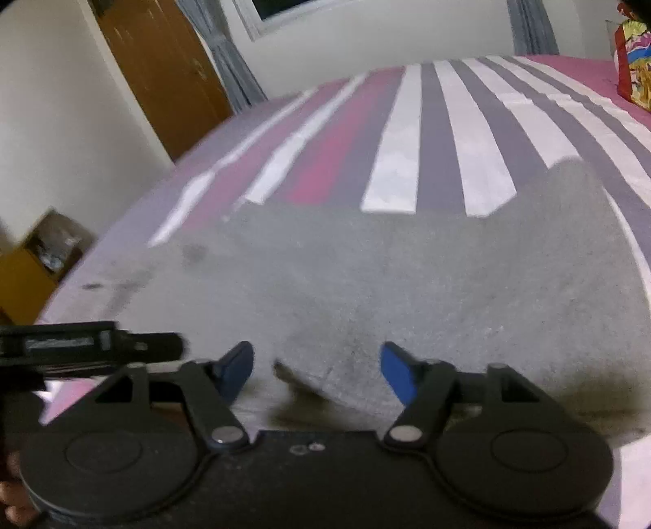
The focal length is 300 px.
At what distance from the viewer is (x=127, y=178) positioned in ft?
7.035

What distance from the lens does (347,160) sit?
390mm

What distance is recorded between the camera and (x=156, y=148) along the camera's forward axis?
237.5cm

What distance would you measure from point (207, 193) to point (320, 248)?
32.7 centimetres

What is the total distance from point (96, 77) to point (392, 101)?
268.4 centimetres

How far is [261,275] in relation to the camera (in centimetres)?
25.8

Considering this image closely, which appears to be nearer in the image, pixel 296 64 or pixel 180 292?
pixel 180 292

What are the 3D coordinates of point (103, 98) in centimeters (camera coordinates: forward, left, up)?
(177.4, 181.8, 154.7)

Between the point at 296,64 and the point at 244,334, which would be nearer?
the point at 244,334

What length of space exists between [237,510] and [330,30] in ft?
6.734

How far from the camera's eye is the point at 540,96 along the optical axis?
366 millimetres

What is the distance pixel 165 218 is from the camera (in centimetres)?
48.7

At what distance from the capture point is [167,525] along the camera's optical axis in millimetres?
32

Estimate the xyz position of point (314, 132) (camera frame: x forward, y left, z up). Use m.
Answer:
(0.535, 0.008, 0.280)

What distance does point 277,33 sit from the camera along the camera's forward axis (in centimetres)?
147.4

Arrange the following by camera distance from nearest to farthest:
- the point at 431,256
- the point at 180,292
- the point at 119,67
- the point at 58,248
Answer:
the point at 431,256 → the point at 180,292 → the point at 58,248 → the point at 119,67

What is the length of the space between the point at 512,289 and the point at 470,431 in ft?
0.460

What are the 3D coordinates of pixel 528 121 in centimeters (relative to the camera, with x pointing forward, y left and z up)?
(31.5, -29.6, 22.6)

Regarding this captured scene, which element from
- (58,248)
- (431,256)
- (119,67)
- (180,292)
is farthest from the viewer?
(119,67)

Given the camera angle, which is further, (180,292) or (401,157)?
(401,157)

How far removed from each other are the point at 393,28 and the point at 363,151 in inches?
62.62

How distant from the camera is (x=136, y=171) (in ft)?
7.300

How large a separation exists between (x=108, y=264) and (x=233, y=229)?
282mm
